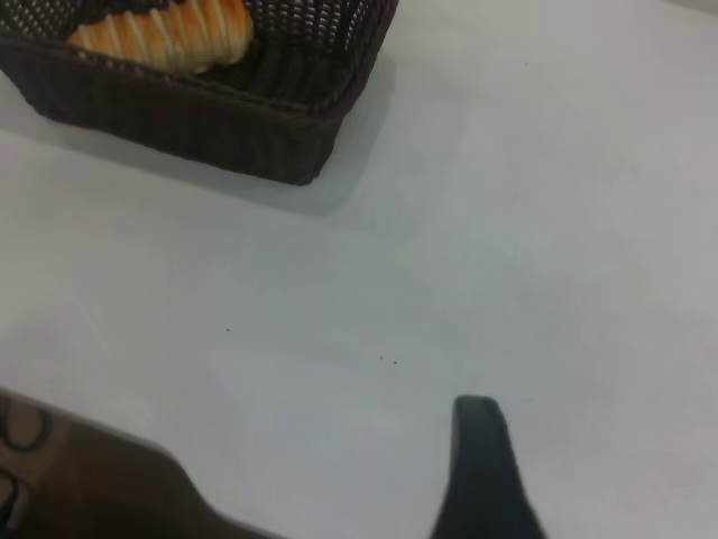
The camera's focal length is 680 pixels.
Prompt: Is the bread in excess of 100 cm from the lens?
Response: no

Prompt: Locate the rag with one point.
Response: This image doesn't seem to have a rag in it.

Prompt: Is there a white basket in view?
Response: no

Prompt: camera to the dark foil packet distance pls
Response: This photo doesn't show any dark foil packet.

